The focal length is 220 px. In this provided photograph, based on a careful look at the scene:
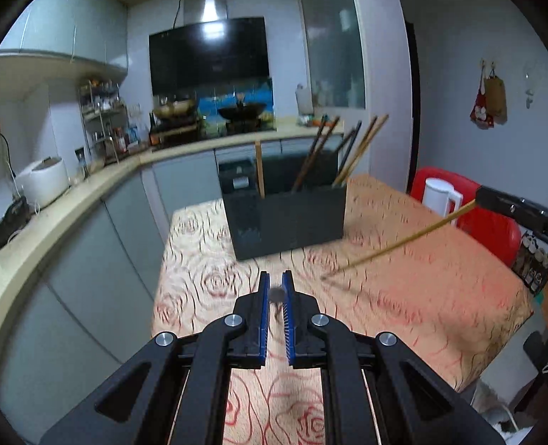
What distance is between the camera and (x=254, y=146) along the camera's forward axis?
113.8cm

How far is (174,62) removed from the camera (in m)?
1.11

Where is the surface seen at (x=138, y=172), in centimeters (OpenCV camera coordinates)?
(-74.9, -28.2, 102.8)

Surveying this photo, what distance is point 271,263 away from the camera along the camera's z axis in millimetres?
374

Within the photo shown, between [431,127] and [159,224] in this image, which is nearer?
[159,224]

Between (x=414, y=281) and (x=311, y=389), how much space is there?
237mm

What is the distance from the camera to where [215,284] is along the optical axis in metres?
0.34

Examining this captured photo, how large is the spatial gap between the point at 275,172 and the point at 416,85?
7.915ft

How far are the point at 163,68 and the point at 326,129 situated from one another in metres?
1.21

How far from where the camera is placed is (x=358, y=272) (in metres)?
0.33

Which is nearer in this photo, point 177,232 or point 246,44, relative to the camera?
point 177,232

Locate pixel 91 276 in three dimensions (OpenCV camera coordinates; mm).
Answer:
(-585, 171, 503)

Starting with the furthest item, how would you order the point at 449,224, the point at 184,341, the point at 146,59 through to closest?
the point at 146,59
the point at 449,224
the point at 184,341

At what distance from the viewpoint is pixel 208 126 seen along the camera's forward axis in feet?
4.98

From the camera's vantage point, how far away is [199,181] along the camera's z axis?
116.1 centimetres

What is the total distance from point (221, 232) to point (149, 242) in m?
0.84

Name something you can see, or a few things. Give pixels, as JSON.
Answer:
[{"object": "rice cooker", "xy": [42, 181]}, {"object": "dark chopstick", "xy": [276, 294]}]

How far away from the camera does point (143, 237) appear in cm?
99.7
